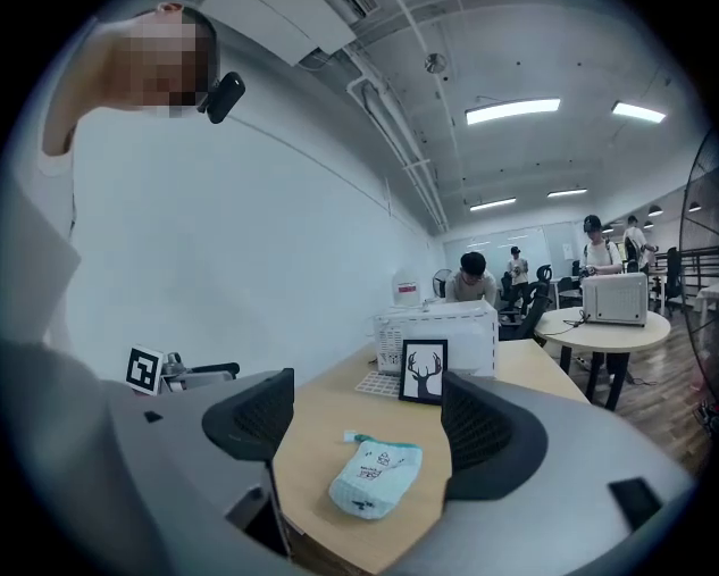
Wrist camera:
1. Camera distance of the spot at pixel (466, 164)?
Roughly 3.14 m.
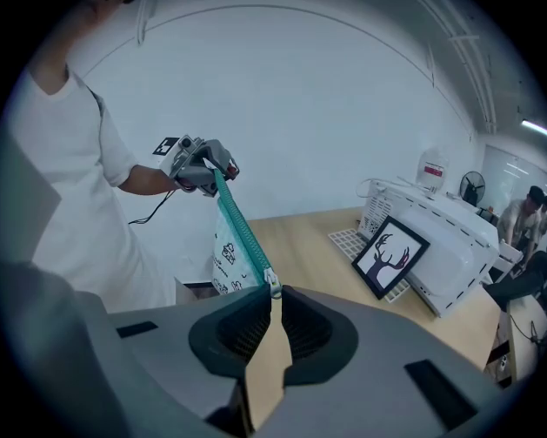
2. Camera distance of the spot at pixel (327, 290)?
Roughly 0.34 m.
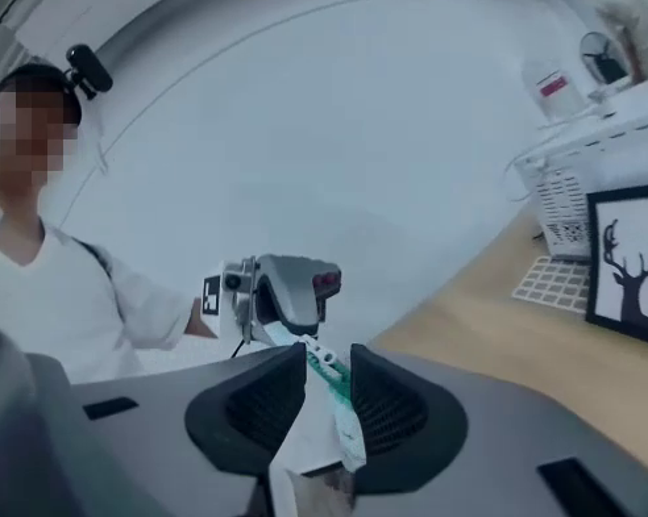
3. Camera distance of the spot at pixel (275, 291)?
Roughly 0.17 m.
